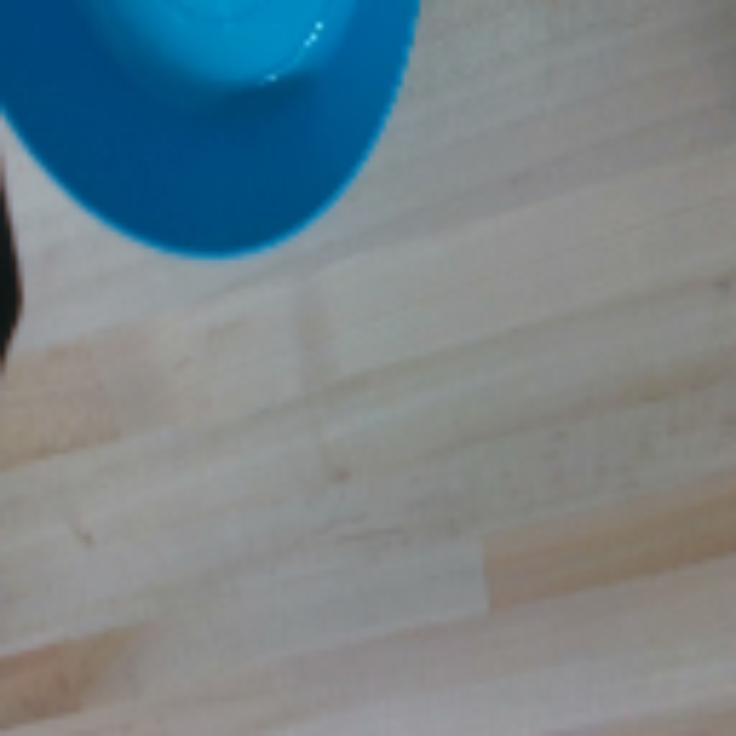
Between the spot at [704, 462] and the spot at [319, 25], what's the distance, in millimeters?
Close to 192 mm.
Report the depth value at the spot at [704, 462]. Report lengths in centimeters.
Roughly 28.0 cm.
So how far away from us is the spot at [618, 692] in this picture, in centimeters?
Around 33.2 cm.
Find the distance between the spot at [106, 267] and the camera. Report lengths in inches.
The camera is 9.7 in from the spot at [106, 267].
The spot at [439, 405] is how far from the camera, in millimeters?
I'd estimate 268 mm.
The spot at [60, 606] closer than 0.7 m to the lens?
Yes.
